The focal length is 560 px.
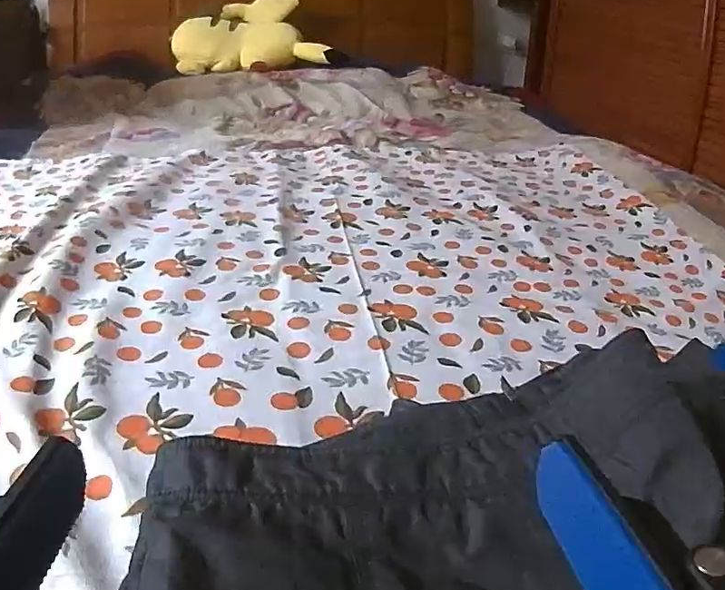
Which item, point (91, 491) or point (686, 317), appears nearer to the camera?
point (91, 491)

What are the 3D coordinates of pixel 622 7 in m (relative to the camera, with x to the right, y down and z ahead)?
(0.733, -0.774, 1.268)

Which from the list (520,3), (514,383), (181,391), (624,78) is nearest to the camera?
(181,391)

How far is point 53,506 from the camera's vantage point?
8.7cm

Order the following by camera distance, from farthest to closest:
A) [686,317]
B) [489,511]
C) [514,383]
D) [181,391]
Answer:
[686,317], [514,383], [181,391], [489,511]

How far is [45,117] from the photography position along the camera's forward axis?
1201mm

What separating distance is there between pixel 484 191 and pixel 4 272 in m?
0.71

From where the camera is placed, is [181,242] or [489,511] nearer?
[489,511]

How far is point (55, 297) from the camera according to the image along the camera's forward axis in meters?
0.48

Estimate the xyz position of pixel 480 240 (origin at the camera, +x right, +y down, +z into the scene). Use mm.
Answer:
(154, -69, 715)

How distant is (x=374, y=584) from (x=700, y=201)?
2.821ft

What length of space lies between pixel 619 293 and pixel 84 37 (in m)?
1.74

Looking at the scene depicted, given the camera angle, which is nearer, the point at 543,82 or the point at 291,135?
the point at 291,135

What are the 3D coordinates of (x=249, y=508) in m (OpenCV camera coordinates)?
(-0.058, 0.112, 0.274)

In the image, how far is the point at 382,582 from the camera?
0.25 metres

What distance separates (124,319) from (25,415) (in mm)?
159

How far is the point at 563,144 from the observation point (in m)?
1.09

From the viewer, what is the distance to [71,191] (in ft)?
2.36

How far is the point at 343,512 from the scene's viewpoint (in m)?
0.28

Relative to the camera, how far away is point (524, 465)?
1.049 ft

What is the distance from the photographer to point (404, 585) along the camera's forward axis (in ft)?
0.81

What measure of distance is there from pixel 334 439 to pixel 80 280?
0.35m

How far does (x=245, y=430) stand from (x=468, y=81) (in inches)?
75.09
